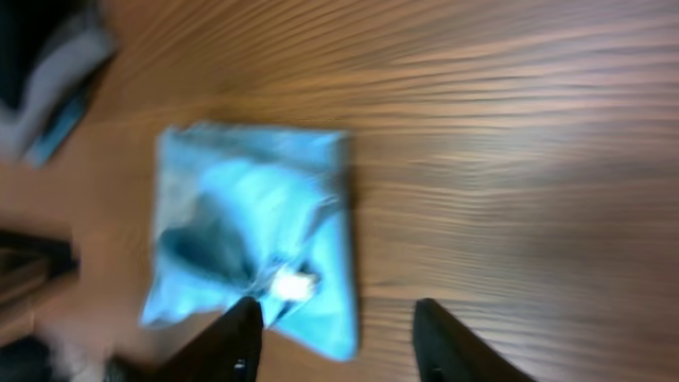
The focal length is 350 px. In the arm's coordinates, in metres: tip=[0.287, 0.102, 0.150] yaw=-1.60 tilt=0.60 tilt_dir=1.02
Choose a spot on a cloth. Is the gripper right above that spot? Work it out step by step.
Cloth: at (253, 221)
Going straight down, the gripper lands at: (460, 212)
Offset right in the picture ≈ -0.165 m
Offset up in the picture ≈ -0.021 m
Picture right, in the arm's axes = (cos(yaw), sin(yaw)) = (cos(-1.60), sin(-1.60)) = (-0.029, -1.000)
Picture up, in the arm's axes = (-sin(yaw), cos(yaw)) = (1.000, -0.029)
Move = offset right × picture right + offset up × picture up = -0.165 × (-0.029, -1.000) + (-0.021) × (1.000, -0.029) = (-0.016, 0.166) m
Target = tip + move = (0.287, 0.102) + (-0.016, 0.166) = (0.271, 0.268) m
Distance to move = √((-0.016)² + 0.166²) = 0.167 m
Lined up (within 0.02 m)? 0.167 ≥ 0.02, so no
